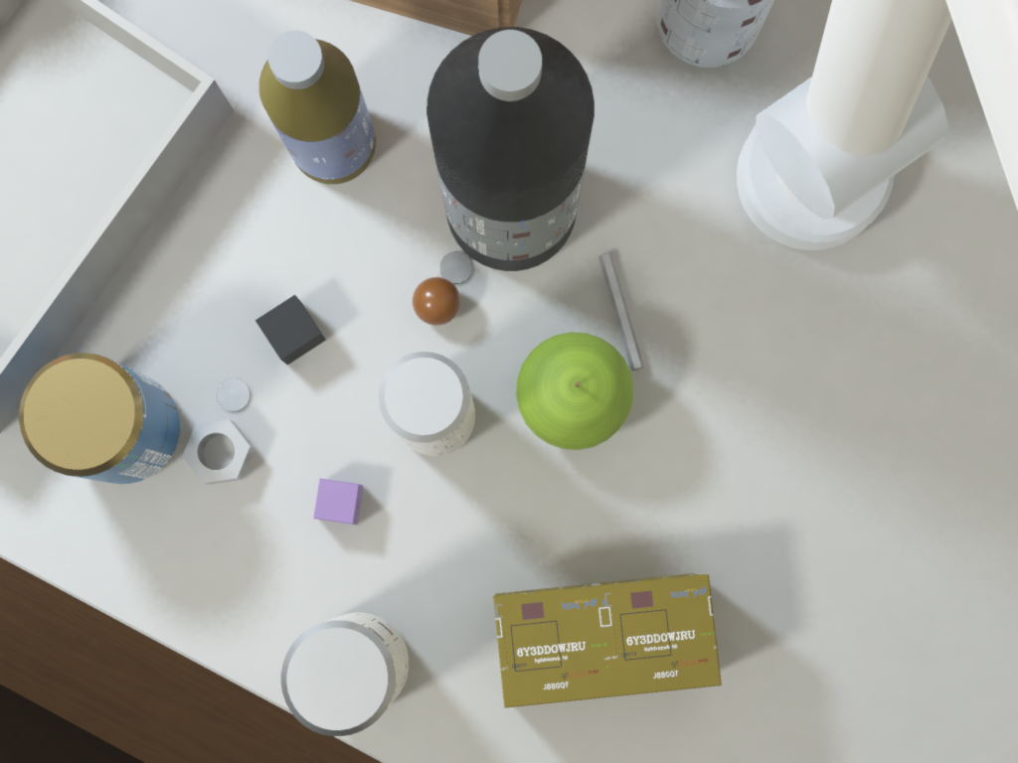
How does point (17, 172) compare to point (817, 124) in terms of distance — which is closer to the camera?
point (817, 124)

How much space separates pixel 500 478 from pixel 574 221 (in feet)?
0.577

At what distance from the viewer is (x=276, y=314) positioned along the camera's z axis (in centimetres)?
99.7

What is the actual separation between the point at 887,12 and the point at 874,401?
1.213ft

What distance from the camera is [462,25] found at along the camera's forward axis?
103.2cm

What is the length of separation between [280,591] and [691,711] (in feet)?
0.914

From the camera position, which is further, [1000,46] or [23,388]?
[23,388]

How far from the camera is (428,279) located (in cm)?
100.6

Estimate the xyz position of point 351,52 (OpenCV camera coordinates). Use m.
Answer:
(-0.107, -0.224, 1.048)

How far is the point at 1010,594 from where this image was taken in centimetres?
100.6

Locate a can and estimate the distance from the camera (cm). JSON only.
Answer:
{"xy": [344, 674], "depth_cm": 88.2}

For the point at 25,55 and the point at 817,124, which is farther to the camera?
the point at 25,55

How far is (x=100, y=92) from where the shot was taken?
3.419 ft

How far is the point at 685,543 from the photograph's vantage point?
1.010 m

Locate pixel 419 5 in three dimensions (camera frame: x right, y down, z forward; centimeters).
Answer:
(-6.0, -24.9, 101.9)

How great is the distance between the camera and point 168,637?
1.005 meters

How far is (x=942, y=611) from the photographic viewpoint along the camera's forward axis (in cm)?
100.5

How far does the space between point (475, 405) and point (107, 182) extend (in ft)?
0.951
